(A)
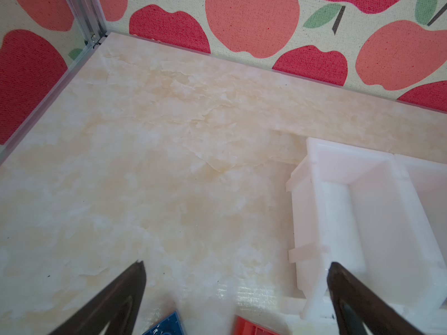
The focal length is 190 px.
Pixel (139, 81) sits 35 centimetres from the camera.
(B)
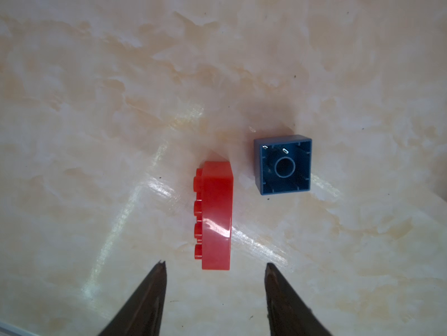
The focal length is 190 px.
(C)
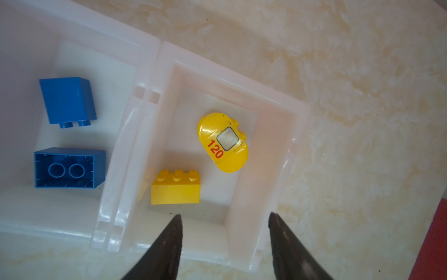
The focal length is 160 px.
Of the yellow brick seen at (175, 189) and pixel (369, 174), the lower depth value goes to the yellow brick seen at (175, 189).
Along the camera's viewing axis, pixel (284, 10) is 19 centimetres out.
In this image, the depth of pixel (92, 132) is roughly 17 centimetres.
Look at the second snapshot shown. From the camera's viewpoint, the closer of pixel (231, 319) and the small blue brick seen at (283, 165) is the small blue brick seen at (283, 165).
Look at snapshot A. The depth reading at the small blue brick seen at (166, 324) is 18 centimetres.
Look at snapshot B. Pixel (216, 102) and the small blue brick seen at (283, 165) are 6 centimetres apart.
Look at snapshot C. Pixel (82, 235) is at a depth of 14 centimetres.
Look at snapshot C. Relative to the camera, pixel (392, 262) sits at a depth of 28 centimetres.
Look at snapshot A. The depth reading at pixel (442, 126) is 40 centimetres.
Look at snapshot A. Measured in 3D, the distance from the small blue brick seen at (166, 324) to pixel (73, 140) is 26 centimetres.
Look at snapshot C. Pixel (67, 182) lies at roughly 15 centimetres from the camera.
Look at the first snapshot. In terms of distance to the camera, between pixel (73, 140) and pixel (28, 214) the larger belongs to pixel (73, 140).
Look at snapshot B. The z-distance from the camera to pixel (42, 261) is 16 centimetres.
